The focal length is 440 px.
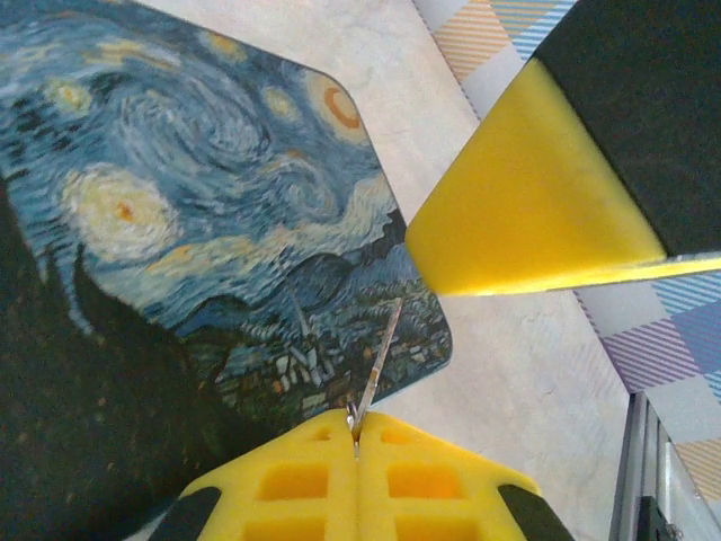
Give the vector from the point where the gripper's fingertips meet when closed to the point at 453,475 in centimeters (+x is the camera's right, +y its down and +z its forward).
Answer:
(1.5, -0.3, -2.4)

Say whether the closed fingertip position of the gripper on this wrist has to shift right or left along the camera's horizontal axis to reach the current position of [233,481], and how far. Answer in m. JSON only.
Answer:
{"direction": "left", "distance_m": 0.019}

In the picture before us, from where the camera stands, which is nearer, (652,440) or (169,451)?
(169,451)

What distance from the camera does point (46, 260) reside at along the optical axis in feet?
0.267

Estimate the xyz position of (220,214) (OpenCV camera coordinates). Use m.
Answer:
(-0.034, -0.014, 0.112)

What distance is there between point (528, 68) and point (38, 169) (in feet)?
0.301

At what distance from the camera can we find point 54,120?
0.089 metres

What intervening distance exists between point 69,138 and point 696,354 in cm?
73.3

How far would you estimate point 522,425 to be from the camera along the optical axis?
0.336 metres

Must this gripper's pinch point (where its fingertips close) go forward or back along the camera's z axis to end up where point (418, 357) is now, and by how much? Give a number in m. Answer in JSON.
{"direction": "forward", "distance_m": 0.051}

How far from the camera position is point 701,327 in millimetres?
578

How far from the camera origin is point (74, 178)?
0.087 m

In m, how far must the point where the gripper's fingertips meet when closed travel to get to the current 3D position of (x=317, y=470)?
0.023

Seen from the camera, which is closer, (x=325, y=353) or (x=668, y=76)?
(x=668, y=76)

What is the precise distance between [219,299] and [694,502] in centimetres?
73.5

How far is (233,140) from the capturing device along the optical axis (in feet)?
0.402

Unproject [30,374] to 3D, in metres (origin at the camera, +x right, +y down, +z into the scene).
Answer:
(-0.052, 0.017, 0.070)

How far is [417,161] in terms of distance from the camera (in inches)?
15.81

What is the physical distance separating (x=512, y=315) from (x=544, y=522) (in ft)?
1.229

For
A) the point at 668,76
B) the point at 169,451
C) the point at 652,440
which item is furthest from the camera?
the point at 652,440

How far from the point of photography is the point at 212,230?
0.357ft

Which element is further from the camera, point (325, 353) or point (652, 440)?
point (652, 440)

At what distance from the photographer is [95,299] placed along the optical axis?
0.082 metres

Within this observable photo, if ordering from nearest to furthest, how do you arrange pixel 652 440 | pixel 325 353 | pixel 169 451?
pixel 169 451
pixel 325 353
pixel 652 440

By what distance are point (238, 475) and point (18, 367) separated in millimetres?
40

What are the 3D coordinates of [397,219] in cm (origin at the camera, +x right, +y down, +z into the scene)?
(1.6, -2.0, 16.8)

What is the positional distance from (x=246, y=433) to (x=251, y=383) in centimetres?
1.0
